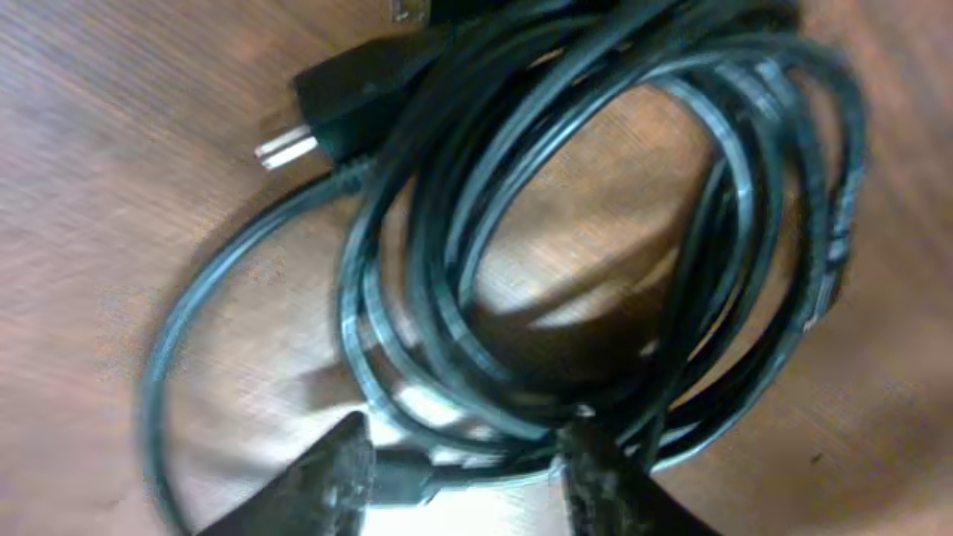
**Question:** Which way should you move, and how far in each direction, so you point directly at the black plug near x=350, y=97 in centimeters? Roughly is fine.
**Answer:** 2 cm to the left and 6 cm up

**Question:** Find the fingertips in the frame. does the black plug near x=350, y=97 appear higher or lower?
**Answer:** higher

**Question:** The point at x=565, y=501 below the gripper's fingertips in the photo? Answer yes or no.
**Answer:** yes

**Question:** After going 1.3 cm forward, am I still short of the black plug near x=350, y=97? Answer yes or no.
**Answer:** yes

